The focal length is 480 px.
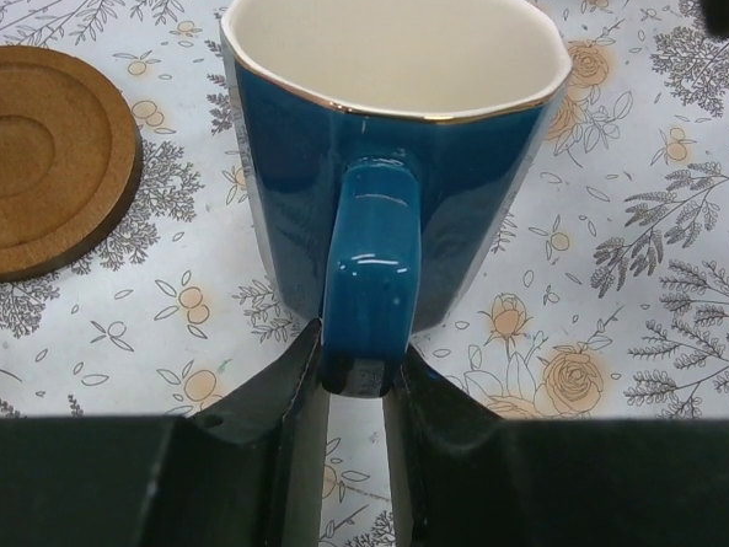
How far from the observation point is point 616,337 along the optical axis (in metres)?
0.22

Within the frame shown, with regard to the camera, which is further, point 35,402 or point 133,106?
point 133,106

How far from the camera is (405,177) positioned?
9.2 cm

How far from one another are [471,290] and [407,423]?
5.84 inches

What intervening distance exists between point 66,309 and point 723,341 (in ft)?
0.95

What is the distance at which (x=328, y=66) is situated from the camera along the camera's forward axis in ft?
0.47

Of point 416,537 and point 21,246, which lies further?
point 21,246

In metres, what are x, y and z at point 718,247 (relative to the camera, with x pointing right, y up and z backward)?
(0.175, 0.013, -0.236)

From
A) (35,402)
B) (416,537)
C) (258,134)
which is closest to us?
(416,537)

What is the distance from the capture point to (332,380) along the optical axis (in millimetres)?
100

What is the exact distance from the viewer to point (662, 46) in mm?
272

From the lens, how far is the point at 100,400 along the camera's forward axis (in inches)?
7.31

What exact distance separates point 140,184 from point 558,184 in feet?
0.65

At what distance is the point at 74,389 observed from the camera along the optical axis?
186 millimetres

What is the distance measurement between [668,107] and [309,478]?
0.28 metres

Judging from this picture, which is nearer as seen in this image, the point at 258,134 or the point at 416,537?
the point at 416,537

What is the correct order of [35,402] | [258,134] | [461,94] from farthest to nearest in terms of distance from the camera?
[35,402]
[461,94]
[258,134]

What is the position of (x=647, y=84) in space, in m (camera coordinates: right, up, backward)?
(0.155, 0.104, -0.263)

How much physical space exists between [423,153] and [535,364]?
0.15m

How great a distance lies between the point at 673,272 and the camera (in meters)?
0.23

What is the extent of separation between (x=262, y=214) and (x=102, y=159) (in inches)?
4.98

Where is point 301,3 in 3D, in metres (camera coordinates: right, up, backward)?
(-0.017, 0.074, -0.130)

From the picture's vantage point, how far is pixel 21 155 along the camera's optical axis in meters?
0.20
